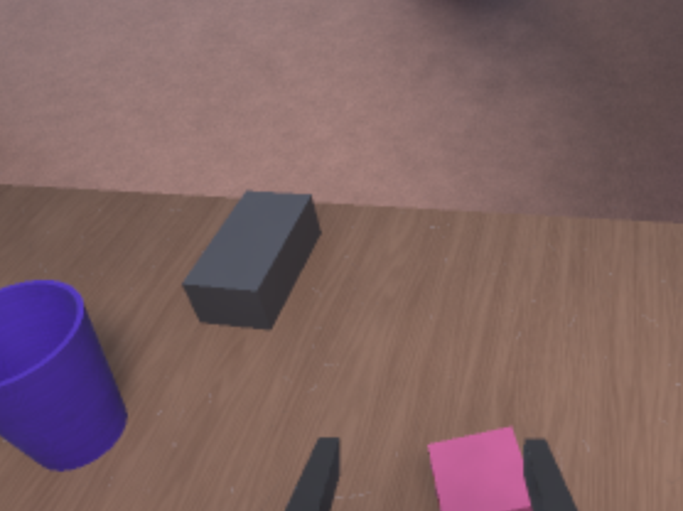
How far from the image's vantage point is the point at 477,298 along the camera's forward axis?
420 millimetres

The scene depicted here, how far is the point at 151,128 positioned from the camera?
7.493 ft

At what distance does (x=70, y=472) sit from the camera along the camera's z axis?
0.381 metres

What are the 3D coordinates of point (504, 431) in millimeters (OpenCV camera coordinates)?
(75, 81, 300)

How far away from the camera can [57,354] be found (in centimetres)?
33.1

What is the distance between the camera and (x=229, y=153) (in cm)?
208.8

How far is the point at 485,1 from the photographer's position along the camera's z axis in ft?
8.776

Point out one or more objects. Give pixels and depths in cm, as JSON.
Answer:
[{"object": "cup", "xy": [45, 399], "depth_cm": 33.8}, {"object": "block", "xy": [482, 497], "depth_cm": 27.8}]

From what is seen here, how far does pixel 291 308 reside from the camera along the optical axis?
445 millimetres

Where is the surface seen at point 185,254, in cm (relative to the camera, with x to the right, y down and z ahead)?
(-11.1, 0.0, 50.8)

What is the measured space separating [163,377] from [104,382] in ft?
0.176

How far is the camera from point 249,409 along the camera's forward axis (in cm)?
39.0
